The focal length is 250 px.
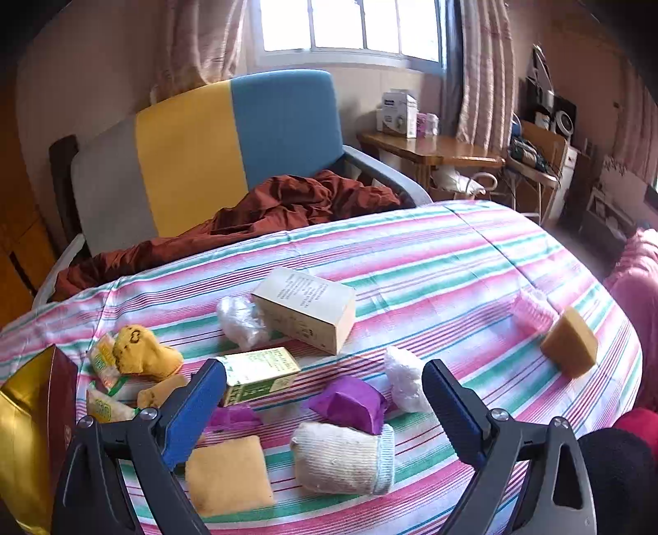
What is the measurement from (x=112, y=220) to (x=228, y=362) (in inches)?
37.46

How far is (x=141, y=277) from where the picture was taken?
0.355 meters

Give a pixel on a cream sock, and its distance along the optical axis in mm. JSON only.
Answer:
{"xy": [341, 457], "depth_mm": 138}

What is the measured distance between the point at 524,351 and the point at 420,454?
17.4 cm

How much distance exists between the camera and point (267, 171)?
79.5 centimetres

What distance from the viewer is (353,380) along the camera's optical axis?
19.9 centimetres

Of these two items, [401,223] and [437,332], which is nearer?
[437,332]

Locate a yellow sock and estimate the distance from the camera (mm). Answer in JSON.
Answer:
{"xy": [144, 352], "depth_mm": 192}

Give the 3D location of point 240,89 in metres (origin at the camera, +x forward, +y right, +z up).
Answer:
(0.634, -0.285, 0.679)

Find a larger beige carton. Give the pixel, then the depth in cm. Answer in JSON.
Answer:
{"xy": [306, 309], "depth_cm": 22.7}

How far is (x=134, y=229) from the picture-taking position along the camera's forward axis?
742 millimetres

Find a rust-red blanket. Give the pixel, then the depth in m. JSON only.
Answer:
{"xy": [288, 202], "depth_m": 0.557}

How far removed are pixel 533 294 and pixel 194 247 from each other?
0.528 metres

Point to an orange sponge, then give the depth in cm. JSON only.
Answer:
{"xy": [228, 475], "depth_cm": 13.1}

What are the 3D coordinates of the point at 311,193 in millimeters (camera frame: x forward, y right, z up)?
(570, -27, 224)

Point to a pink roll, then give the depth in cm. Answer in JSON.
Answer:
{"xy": [533, 311], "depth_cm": 22.9}

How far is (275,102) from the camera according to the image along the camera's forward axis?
27.02 inches

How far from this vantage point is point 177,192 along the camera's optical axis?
73.2cm

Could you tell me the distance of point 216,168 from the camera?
73.7cm

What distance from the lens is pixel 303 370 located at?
236mm

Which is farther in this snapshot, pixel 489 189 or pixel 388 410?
pixel 489 189

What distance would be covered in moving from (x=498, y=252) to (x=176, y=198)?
0.941 m
